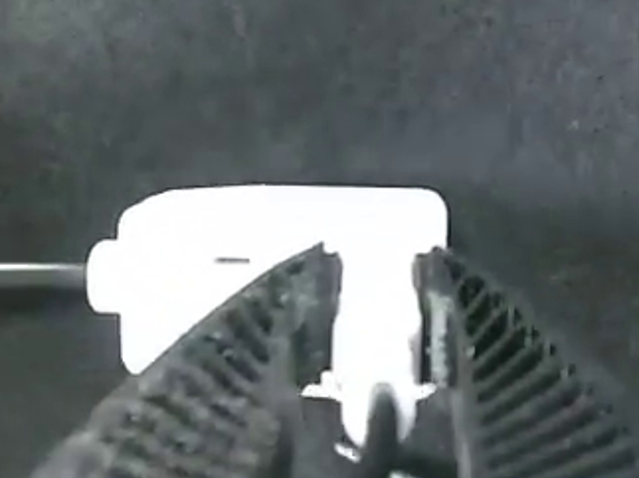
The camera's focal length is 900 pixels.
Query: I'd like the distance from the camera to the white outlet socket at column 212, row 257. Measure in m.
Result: 0.141m
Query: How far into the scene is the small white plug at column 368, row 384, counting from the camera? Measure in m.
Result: 0.126m
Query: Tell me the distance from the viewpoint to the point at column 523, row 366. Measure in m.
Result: 0.108m
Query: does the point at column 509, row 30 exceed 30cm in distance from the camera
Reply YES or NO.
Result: NO
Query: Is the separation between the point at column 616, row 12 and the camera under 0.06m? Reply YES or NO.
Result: NO
